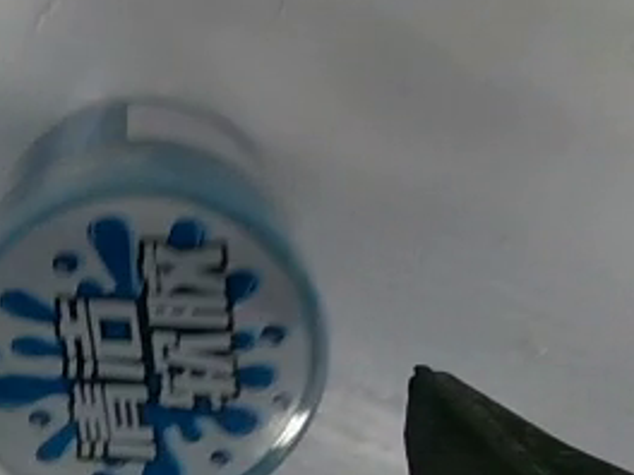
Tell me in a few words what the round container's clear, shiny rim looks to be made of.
Clear plastic, by the look of it.

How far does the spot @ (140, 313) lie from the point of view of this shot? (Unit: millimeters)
153 mm

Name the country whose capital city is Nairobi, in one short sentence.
Nairobi is the capital of Kenya.

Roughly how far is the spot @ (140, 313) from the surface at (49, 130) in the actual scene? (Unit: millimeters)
73 mm

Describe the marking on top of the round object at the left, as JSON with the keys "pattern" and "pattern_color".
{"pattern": "paint-like splashes behind large printed characters", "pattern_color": "blue"}

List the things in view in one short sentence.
A round container with a printed top and a dark, pointed object at the bottom right are on a pale grey surface.

